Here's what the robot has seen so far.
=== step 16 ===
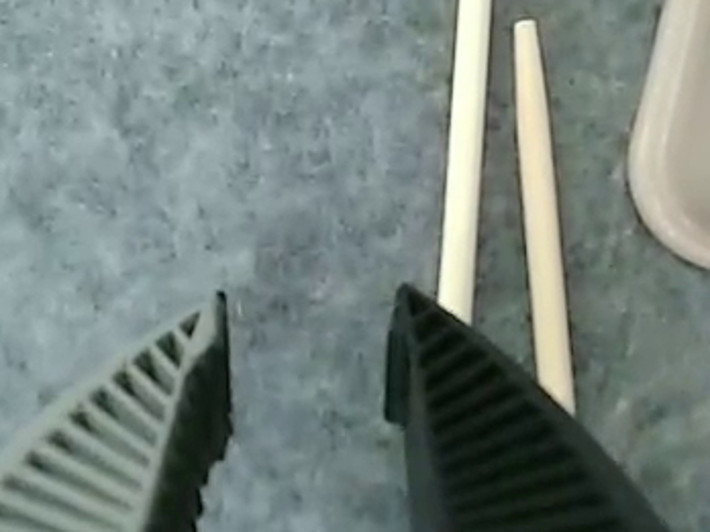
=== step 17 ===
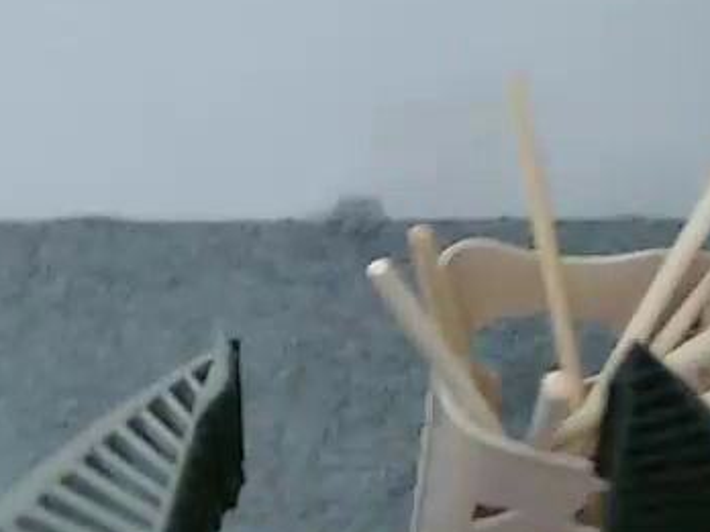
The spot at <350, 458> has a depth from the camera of 37 centimeters.
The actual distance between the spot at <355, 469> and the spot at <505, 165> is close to 19 centimeters.
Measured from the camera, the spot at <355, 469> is 37 centimeters away.
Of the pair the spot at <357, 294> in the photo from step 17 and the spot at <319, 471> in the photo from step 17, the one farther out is the spot at <357, 294> in the photo from step 17.
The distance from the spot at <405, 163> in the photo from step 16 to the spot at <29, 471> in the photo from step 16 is 9 centimeters.
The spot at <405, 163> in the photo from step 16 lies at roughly 17 centimeters from the camera.
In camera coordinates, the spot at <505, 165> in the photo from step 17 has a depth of 48 centimeters.
